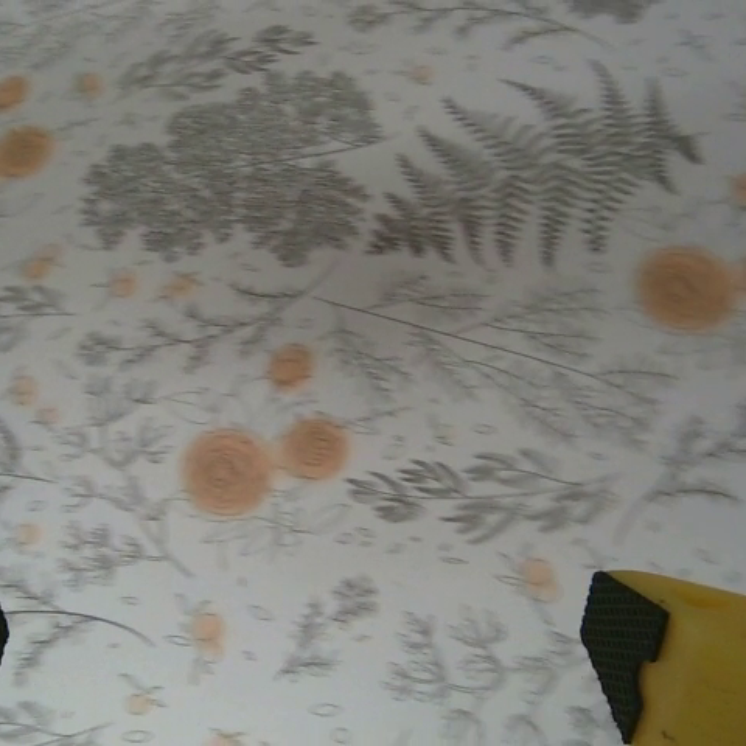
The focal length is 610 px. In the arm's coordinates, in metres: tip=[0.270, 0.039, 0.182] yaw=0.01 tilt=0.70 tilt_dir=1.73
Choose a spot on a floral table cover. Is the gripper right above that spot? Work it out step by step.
Floral table cover: at (285, 334)
Where the gripper would land: (344, 554)
Gap right in the image ≈ -0.023 m
Gap up in the image ≈ 0.098 m
Image right, in the arm's axes = (cos(yaw), sin(yaw)) = (cos(0.01), sin(0.01)) = (1.000, 0.010)
Image up, in the arm's axes = (-sin(yaw), cos(yaw)) = (-0.010, 1.000)
Move = gap right × image right + gap up × image up = -0.023 × (1.000, 0.010) + 0.098 × (-0.010, 1.000) = (-0.024, 0.098) m
Goal = tip + move = (0.270, 0.039) + (-0.024, 0.098) = (0.246, 0.137) m
Distance to move = √((-0.024)² + 0.098²) = 0.101 m
Lined up (within 0.02 m)? 0.101 ≥ 0.02, so no
